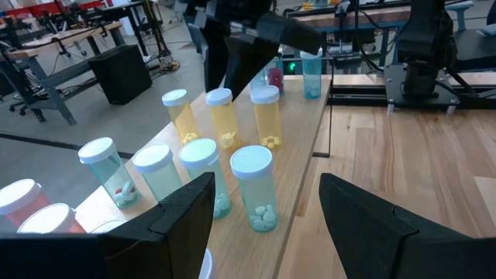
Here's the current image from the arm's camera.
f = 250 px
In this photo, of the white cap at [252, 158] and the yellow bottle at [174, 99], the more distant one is the yellow bottle.
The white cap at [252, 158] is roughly 26 millimetres across.
